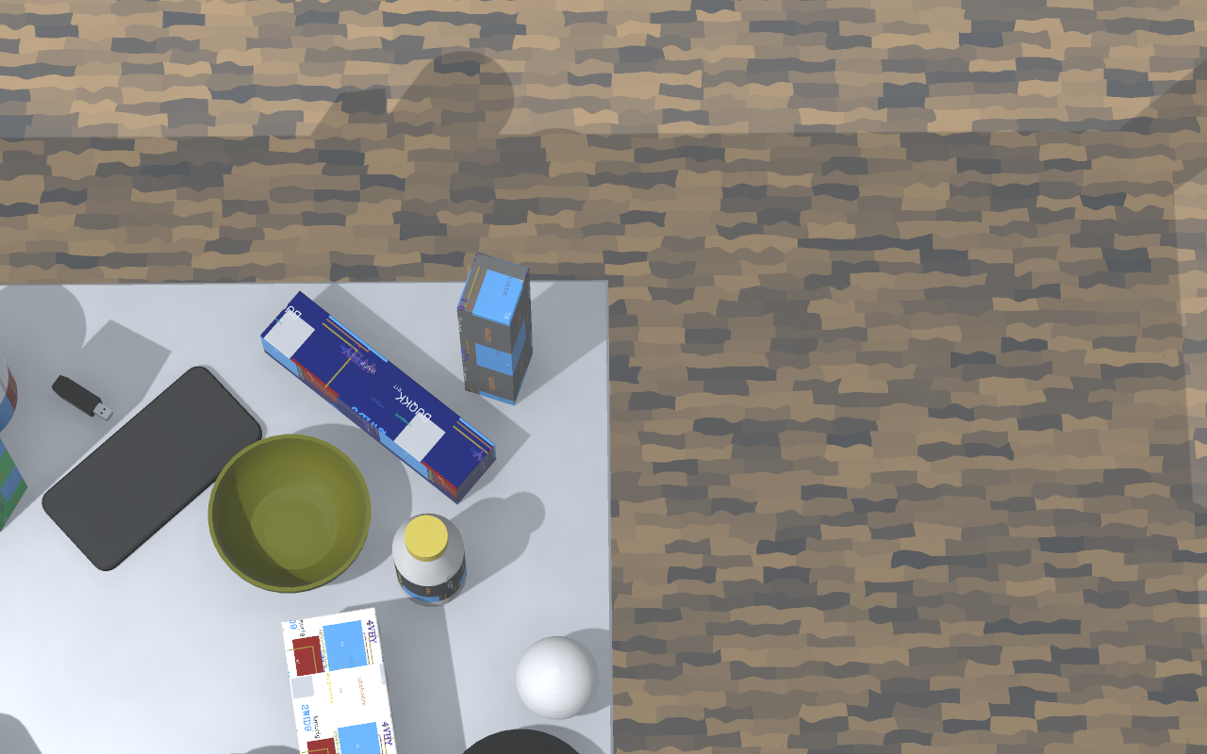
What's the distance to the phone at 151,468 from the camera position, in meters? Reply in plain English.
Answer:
I'd say 2.51 meters.
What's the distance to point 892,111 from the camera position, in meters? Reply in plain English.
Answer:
I'd say 3.57 meters.
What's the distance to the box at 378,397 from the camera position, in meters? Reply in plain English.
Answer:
I'd say 2.50 meters.
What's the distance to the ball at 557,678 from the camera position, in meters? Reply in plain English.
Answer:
I'd say 2.42 meters.
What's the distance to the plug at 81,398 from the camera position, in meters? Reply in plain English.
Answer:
I'd say 2.52 meters.
